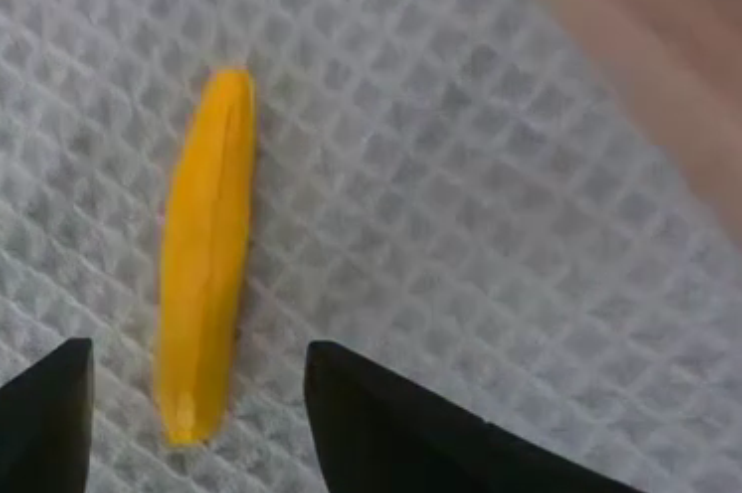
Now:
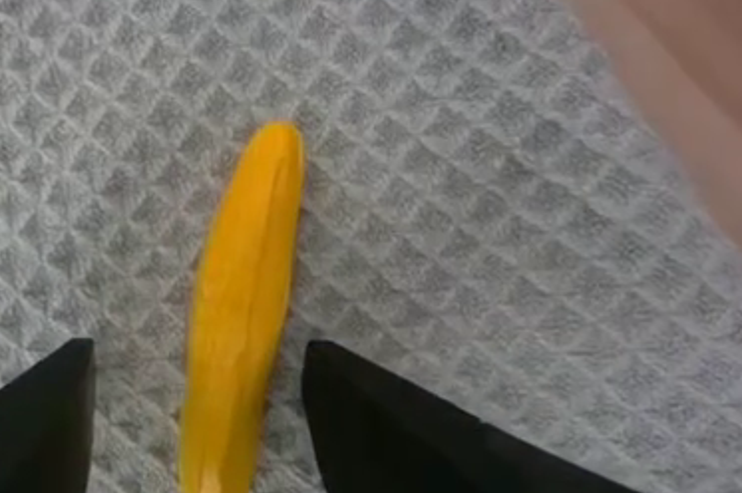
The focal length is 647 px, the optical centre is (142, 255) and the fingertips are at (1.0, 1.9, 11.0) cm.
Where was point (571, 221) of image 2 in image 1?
[510, 143]
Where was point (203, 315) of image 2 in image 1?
[171, 253]
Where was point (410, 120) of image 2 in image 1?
[355, 57]
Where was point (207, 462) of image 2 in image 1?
[181, 386]
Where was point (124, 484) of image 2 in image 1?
[111, 416]
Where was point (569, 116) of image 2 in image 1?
[502, 42]
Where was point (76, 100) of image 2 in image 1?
[40, 64]
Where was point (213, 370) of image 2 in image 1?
[182, 304]
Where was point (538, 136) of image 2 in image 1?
[475, 62]
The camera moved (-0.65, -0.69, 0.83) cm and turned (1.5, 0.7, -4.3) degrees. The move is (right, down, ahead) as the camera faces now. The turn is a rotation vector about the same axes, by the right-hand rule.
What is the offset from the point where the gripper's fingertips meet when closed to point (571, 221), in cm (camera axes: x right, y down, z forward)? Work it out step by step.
In image 1: (510, 143)
Lens distortion: small
With the camera's turn undone = (510, 143) rotated by (-1.5, -0.7, 4.3) degrees = (505, 188)
Parallax in x = 505 - 571 = -66 px
Pixels from centre = 505 - 142 = 363 px
Depth = (focal length * move right - pixels from centre * move ahead) / parallax = (647 * (-0.65) - 363 * 0.83) / (-66) = (-420.55 - 301.29) / (-66) = -721.84 / (-66) = 10.9 cm
Right of the camera = (x - centre x) * depth / focal length = (571 - 142) * 10.9 / 647 = 7.2 cm
Down from the camera = (y - centre y) * depth / focal length = (221 - 255) * 10.9 / 647 = -0.6 cm
Offset = (right, down, depth) - fingertips = (7.2, -0.6, 10.9) - (1.0, 1.9, 11.0) = (6.2, -2.5, -0.1) cm
Would closing now pinch that exact spot? no
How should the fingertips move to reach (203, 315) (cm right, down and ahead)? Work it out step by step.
In image 1: (171, 253)
Lens distortion: small
With the camera's turn undone = (171, 253) rotated by (-1.5, -0.7, 4.3) degrees = (163, 272)
Parallax in y = 272 - 315 = -43 px
Pixels from centre = 272 - 255 = 17 px
Depth = (focal length * move down - pixels from centre * move ahead) / parallax = (647 * (-0.69) - 17 * 0.83) / (-43) = (-446.43 - 14.11) / (-43) = -460.54 / (-43) = 10.7 cm
Right of the camera = (x - centre x) * depth / focal length = (203 - 142) * 10.7 / 647 = 1.0 cm
Down from the camera = (y - centre y) * depth / focal length = (315 - 255) * 10.7 / 647 = 1.0 cm
Offset = (right, down, depth) - fingertips = (1.0, 1.0, 10.7) - (1.0, 1.9, 11.0) = (0.0, -0.9, -0.3) cm
Would closing now pinch that exact spot? yes
